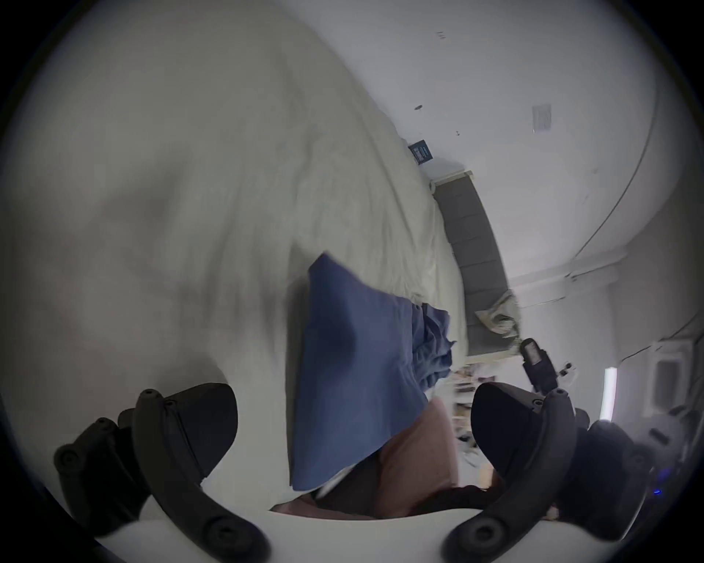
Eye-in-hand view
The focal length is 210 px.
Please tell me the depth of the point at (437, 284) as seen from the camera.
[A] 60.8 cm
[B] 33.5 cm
[A] 60.8 cm
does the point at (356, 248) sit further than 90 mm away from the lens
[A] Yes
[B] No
[A] Yes
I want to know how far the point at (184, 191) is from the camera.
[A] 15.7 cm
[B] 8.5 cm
[B] 8.5 cm
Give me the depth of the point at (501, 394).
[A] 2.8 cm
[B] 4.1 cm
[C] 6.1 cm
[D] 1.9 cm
[C] 6.1 cm
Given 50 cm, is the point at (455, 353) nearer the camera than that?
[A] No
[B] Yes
[A] No
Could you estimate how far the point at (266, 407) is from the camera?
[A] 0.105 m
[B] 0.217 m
[A] 0.105 m
